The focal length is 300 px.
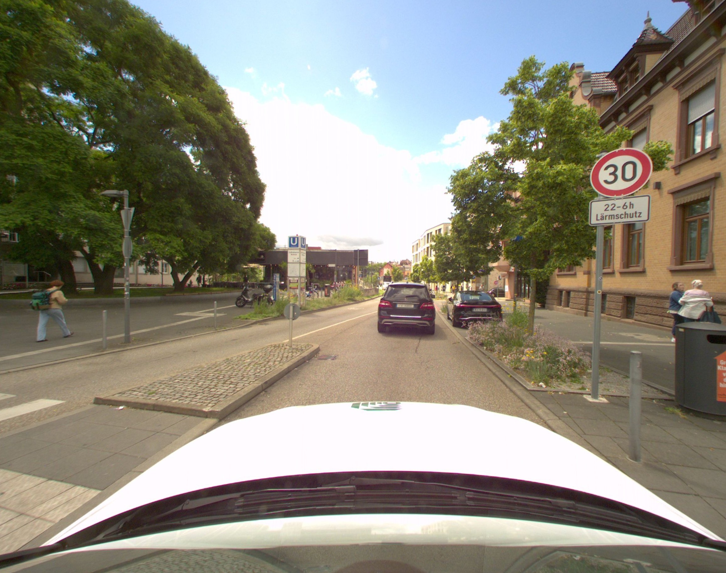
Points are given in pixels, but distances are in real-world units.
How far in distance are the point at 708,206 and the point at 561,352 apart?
838 cm

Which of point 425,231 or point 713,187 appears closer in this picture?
point 713,187

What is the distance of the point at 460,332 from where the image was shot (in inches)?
400

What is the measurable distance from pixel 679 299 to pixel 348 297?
64.7 ft

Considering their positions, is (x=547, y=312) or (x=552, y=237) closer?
(x=552, y=237)

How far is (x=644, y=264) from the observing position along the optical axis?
37.0 feet

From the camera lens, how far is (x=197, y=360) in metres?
6.34

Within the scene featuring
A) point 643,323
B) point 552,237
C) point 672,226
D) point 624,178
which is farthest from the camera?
point 643,323

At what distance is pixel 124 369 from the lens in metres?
5.85

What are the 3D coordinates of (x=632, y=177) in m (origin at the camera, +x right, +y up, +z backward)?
(3.34, 1.33, -3.66)

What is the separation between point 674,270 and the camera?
32.2ft

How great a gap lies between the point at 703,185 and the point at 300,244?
1580cm

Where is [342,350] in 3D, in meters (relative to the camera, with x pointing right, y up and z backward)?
(-0.48, -1.53, -7.31)

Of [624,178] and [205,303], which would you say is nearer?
[624,178]

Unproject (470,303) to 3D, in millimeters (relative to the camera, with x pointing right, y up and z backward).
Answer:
(4060, -633, -11320)

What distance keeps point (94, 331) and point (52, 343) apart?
69.4 inches

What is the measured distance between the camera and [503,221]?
296 inches

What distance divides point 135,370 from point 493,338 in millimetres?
7528

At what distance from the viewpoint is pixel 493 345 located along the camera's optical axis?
6.71 m

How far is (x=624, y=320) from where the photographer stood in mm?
12219

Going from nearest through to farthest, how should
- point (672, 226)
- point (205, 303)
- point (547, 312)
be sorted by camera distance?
point (672, 226), point (547, 312), point (205, 303)

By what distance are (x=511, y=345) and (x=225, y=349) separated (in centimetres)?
668

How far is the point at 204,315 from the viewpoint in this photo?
13.5 metres
